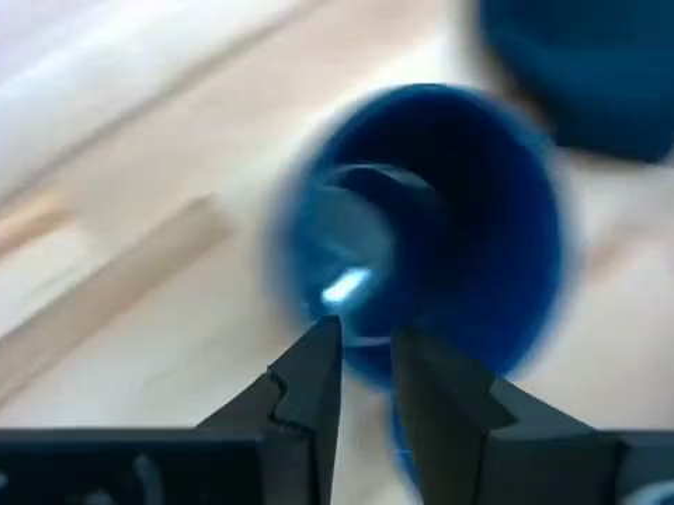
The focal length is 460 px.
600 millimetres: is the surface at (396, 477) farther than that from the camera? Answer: No.
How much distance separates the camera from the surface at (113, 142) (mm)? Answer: 249 millimetres.
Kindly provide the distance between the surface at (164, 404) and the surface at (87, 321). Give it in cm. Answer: 6.3 centimetres.
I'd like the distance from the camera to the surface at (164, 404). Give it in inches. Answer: 10.0 inches.
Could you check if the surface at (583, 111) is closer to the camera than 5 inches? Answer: No.
